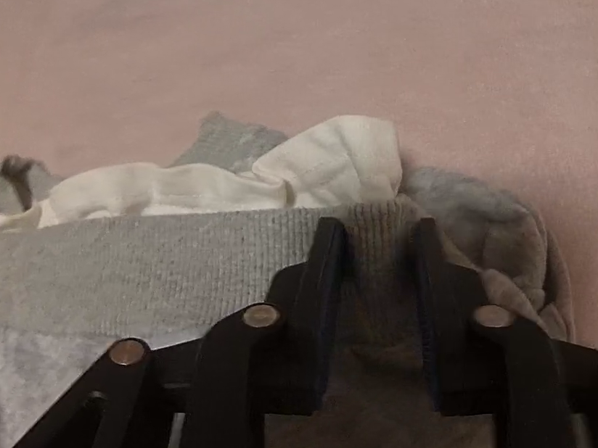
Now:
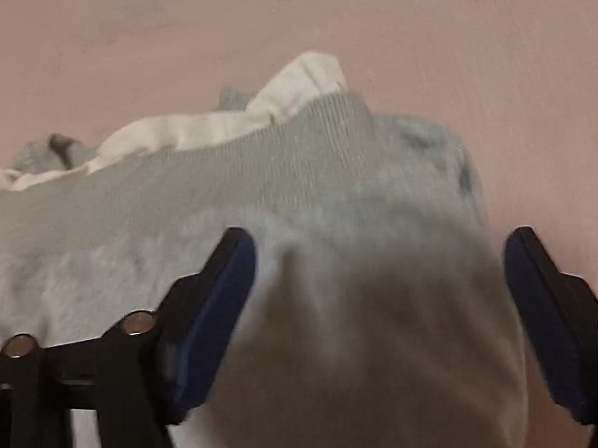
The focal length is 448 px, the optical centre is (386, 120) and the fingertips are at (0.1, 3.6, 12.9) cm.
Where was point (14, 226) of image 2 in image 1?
out of view
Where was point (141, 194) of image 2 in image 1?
[99, 274]
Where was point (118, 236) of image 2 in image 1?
[69, 326]
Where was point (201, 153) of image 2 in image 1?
[182, 224]
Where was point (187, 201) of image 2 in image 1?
[164, 293]
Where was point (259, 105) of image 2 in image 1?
[270, 167]
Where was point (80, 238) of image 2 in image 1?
[26, 315]
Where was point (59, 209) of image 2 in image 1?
[2, 270]
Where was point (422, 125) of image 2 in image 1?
[487, 194]
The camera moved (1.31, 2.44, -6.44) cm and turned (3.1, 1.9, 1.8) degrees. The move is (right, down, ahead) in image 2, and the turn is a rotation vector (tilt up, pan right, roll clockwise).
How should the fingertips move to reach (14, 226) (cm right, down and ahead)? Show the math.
Match in image 1: out of view, so can't triangulate
Depth ~ 17.1 cm
Right of the camera ~ -19.6 cm
Down from the camera ~ 5.6 cm
From the fingertips = (right, down, depth) - fingertips = (-19.6, 5.6, 17.1) - (0.1, 3.6, 12.9) = (-19.7, 2.0, 4.2) cm
Would the fingertips close on that exact spot? no
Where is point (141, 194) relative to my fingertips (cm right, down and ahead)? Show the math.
Match in image 1: (99, 274)
Lens distortion: too large to triangulate
Depth ~ 17.5 cm
Right of the camera ~ -10.8 cm
Down from the camera ~ 3.3 cm
From the fingertips = (right, down, depth) - fingertips = (-10.8, 3.3, 17.5) - (0.1, 3.6, 12.9) = (-10.9, -0.3, 4.6) cm
Would the fingertips close on that exact spot? no
